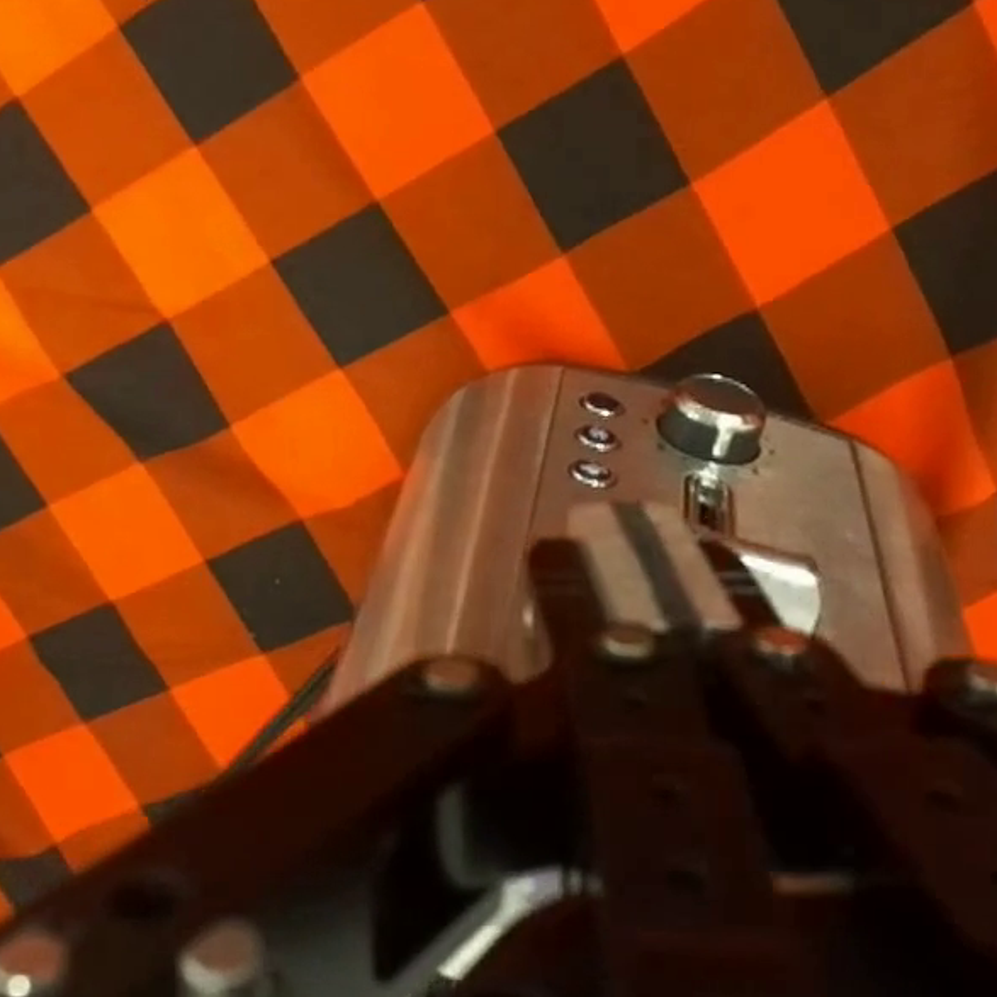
Estimate the distance from the camera to the round knob located at (x=712, y=413). Answer: 32.4 cm
Give your best guess for how wide the round knob located at (x=712, y=413) is. Answer: 2.5 cm
